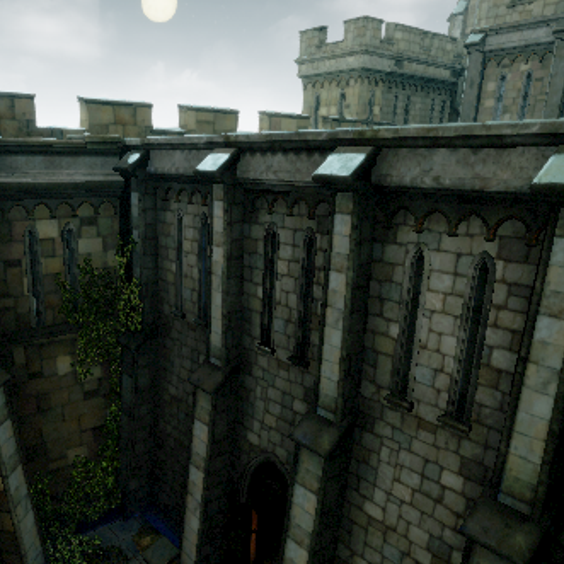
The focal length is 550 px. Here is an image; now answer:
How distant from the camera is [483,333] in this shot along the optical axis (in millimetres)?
8015

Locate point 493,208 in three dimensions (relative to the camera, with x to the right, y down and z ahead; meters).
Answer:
(2.71, -0.91, 7.74)

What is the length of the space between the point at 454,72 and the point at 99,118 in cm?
2132

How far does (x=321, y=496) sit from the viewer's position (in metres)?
9.40

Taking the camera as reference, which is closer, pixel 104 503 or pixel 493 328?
pixel 493 328

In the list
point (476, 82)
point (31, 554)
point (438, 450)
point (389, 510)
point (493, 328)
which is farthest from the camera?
point (476, 82)

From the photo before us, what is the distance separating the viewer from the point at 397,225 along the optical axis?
8.83 metres

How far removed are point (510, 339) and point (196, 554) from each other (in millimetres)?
8619

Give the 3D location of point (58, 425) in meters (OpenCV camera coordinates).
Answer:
(-5.92, 3.80, 13.49)

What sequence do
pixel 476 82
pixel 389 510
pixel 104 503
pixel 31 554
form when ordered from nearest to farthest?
pixel 389 510, pixel 31 554, pixel 104 503, pixel 476 82

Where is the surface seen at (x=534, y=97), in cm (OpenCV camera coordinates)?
(918, -670, 2265)

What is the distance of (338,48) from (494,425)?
75.4 feet

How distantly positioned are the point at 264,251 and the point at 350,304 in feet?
8.62

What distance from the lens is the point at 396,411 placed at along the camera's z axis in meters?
9.18

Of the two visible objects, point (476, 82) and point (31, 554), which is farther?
point (476, 82)

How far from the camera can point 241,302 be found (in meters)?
11.7

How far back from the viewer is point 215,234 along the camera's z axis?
11358mm

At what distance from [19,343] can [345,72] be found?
20.5 metres

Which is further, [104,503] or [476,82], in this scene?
[476,82]

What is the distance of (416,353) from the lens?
8.79 meters

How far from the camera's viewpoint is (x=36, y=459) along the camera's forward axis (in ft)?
43.0

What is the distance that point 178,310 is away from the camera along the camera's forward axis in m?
13.5

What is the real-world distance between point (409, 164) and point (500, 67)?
17.7m
